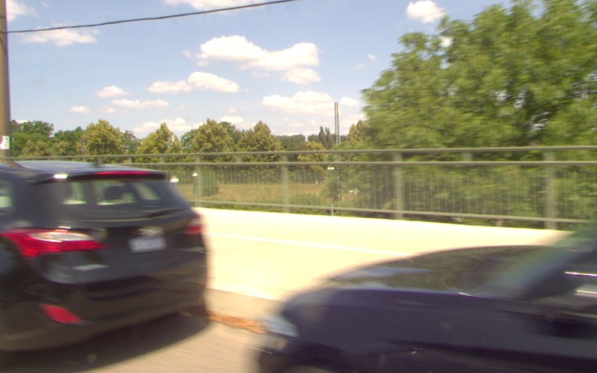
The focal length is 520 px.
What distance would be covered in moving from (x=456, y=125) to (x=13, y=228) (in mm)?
7595

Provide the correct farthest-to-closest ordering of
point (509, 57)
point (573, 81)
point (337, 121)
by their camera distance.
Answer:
point (337, 121)
point (573, 81)
point (509, 57)

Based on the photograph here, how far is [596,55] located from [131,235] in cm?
980

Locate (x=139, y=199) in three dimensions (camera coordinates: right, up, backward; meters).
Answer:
(-1.53, -0.12, -5.28)

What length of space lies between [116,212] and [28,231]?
1.97 feet

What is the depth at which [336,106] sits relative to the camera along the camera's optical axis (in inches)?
3042

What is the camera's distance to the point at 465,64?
1109 centimetres

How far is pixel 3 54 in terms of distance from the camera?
19003 mm

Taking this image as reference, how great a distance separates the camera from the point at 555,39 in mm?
9740

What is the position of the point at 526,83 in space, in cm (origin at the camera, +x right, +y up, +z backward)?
(518, 224, -1115)

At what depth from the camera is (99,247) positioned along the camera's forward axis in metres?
4.02

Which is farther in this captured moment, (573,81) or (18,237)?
(573,81)

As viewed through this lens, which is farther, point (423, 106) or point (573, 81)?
point (573, 81)

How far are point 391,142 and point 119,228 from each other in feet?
20.9

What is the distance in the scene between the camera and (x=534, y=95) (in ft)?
32.4

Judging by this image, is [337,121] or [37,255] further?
[337,121]

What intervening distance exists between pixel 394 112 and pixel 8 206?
26.8 feet

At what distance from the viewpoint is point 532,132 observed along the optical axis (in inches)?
515

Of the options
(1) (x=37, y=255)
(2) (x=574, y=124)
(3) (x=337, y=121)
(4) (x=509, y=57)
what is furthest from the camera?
(3) (x=337, y=121)

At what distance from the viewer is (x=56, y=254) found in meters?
3.76

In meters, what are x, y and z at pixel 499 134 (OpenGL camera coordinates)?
(4.04, 0.99, -9.98)

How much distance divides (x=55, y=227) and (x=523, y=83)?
10232mm

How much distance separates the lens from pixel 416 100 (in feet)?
36.8
